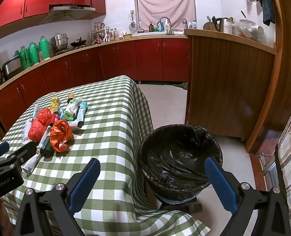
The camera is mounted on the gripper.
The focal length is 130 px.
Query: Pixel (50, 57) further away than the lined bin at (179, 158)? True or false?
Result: true
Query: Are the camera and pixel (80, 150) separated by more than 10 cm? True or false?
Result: true
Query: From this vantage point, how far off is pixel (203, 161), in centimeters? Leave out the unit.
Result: 33.7
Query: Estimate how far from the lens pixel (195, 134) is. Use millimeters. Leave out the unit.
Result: 368
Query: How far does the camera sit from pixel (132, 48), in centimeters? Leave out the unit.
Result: 172.1
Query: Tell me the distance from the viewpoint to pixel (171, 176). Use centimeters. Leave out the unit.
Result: 32.3
